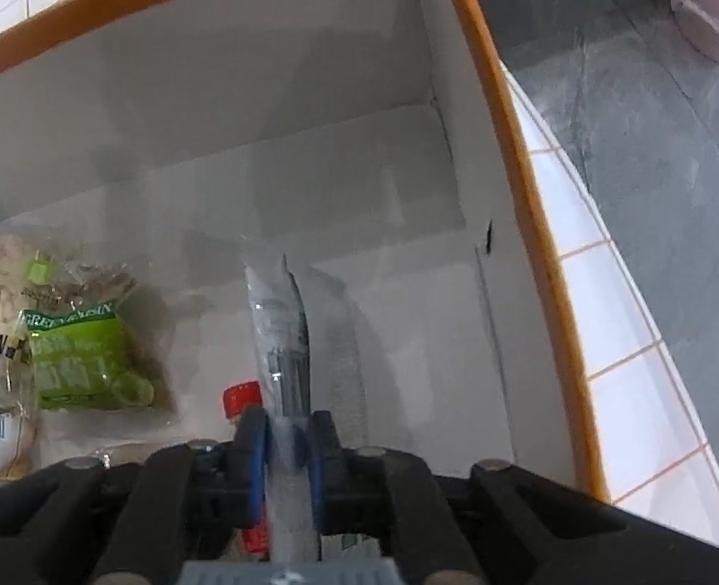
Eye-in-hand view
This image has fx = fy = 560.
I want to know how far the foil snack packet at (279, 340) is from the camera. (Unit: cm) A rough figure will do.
13 centimeters
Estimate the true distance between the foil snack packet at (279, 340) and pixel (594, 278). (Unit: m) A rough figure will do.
0.14 meters
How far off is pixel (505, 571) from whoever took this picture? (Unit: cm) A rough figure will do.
7 centimeters
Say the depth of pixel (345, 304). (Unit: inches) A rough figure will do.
9 inches
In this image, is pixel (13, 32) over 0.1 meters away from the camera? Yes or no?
yes
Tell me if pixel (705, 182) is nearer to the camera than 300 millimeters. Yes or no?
no
